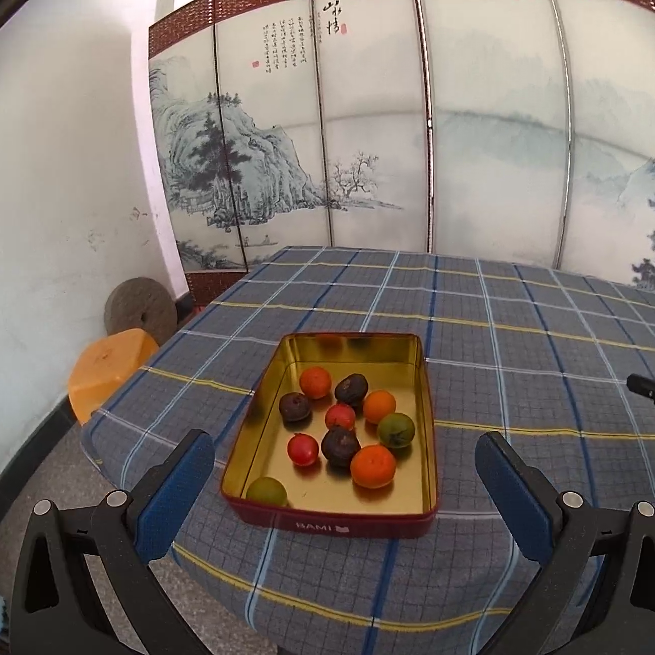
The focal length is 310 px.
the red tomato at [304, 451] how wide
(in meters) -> 0.030
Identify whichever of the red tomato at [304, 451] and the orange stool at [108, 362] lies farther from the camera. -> orange stool
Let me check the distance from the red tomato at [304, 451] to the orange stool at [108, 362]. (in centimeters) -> 81.5
